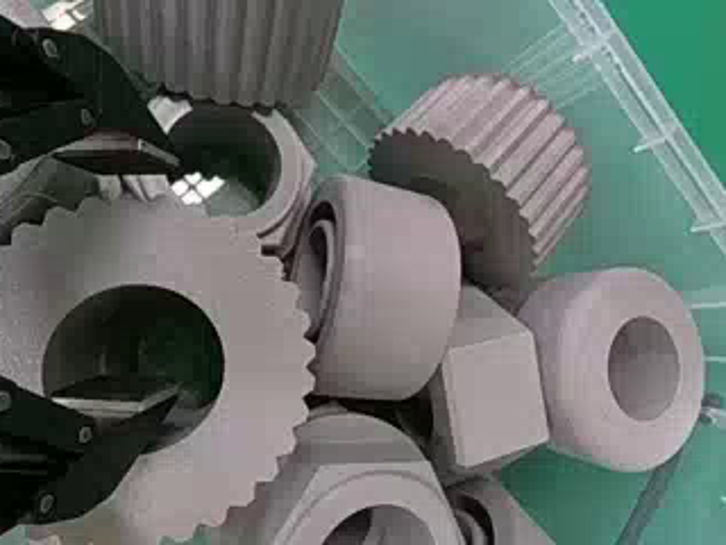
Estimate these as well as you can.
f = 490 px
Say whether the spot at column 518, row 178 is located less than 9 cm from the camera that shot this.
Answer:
nope
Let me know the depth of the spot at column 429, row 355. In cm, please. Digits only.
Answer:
19.0
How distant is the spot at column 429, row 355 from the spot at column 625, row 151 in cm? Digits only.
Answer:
12.8
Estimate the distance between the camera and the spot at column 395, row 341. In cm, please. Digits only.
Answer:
18.5
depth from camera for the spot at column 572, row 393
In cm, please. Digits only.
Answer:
20.8
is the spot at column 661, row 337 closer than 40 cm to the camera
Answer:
yep
